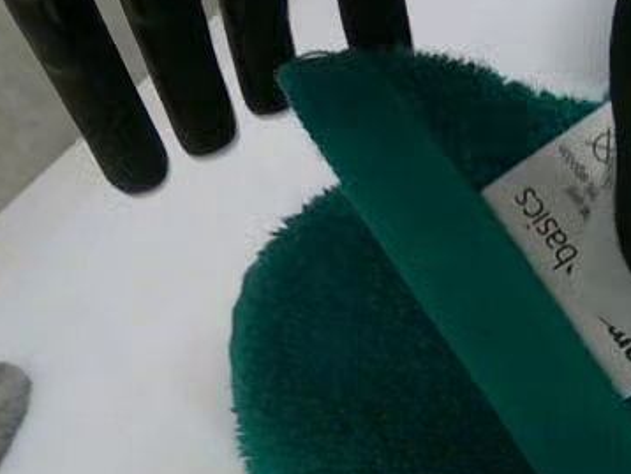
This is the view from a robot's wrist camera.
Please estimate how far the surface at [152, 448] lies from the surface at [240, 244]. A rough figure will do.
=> about 11 cm
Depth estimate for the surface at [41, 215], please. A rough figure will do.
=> about 56 cm
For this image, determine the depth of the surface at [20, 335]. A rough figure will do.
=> about 41 cm
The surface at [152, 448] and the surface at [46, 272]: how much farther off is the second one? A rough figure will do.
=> about 20 cm
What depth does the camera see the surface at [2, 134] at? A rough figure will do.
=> about 65 cm
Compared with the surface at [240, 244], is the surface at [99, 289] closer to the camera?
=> no
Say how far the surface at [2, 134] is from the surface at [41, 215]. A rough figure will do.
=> about 13 cm
